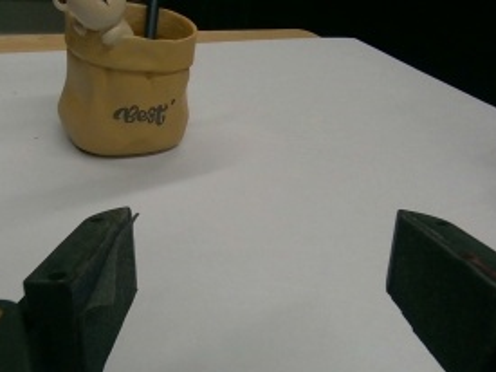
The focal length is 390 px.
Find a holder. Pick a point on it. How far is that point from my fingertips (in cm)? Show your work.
Where the fingertips would meet: at (257, 243), depth: about 11.4 cm
Holder: at (125, 87), depth: about 22.6 cm
Ahead = object depth - fingertip depth = 22.6 - 11.4 = 11.2 cm
Right of the fingertips: about -6.7 cm
Down from the fingertips: about -8.3 cm
Distance = sqrt(ahead^2 + right^2 + down^2) = sqrt(11.2^2 + (-6.7)^2 + (-8.3)^2) = 15.5 cm
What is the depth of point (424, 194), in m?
0.305
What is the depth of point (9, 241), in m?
0.186
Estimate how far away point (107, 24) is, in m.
0.200
